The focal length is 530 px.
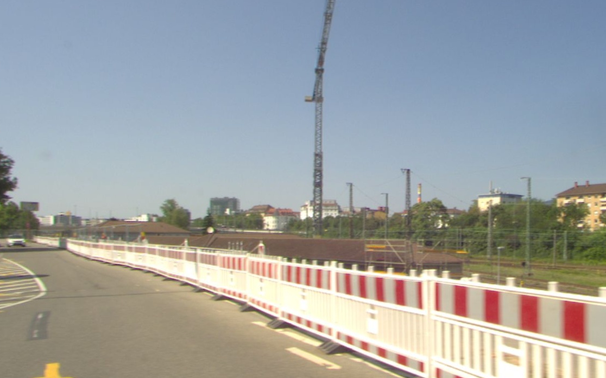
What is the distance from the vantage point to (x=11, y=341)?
8161mm

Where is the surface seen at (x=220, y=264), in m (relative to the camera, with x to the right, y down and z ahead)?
(-1.89, 1.71, 12.74)

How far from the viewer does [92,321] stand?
9.78 metres

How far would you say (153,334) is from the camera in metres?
8.27

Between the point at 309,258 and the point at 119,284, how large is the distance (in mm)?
42964

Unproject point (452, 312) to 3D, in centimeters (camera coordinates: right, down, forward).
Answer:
(128, 102, 439)

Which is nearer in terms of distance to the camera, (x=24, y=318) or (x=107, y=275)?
(x=24, y=318)

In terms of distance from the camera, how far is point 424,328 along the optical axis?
27.1 ft

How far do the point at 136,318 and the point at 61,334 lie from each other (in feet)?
4.74

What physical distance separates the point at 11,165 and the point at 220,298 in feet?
186

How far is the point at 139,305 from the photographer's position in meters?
12.0

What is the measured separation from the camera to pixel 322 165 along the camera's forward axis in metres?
77.7

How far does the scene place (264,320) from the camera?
30.5 feet

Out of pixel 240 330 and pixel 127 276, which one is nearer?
pixel 240 330

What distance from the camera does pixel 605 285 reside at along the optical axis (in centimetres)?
6992

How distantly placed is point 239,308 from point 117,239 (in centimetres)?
2144

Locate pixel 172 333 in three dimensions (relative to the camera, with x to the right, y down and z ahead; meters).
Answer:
(-1.96, 2.13, 8.34)

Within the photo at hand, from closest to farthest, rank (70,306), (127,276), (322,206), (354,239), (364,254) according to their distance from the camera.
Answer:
1. (70,306)
2. (127,276)
3. (364,254)
4. (354,239)
5. (322,206)

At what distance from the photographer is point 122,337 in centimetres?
817

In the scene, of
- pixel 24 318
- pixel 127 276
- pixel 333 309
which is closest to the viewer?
pixel 333 309

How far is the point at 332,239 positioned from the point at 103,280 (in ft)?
145

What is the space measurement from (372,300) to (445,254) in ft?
155

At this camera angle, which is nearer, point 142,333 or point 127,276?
point 142,333
